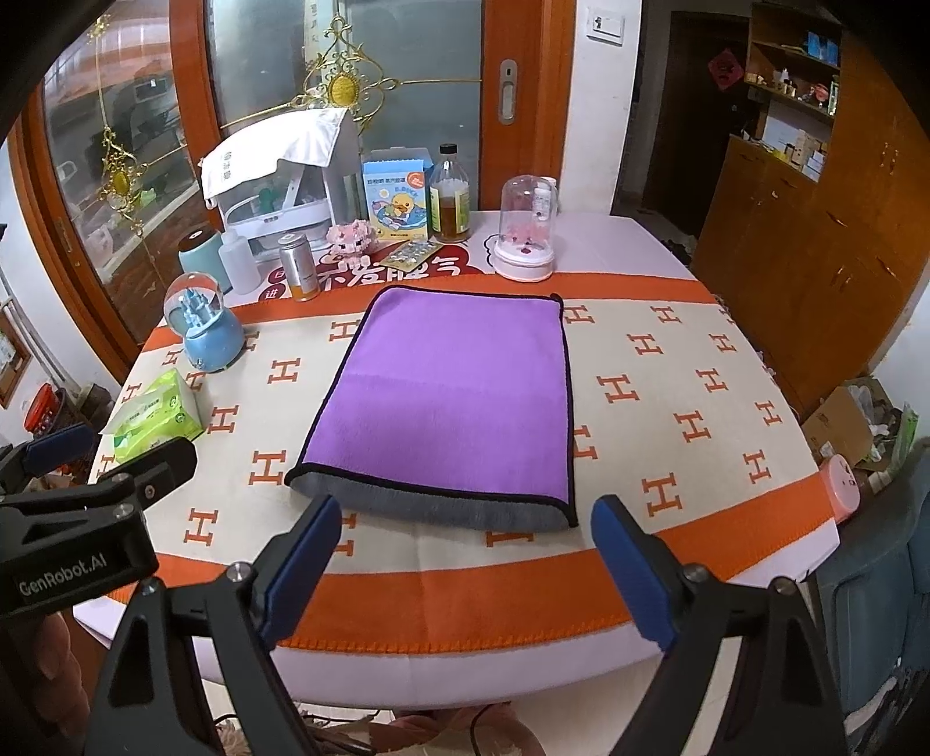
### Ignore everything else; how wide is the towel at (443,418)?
29.3 centimeters

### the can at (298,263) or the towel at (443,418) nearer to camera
the towel

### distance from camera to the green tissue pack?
32.7 centimeters

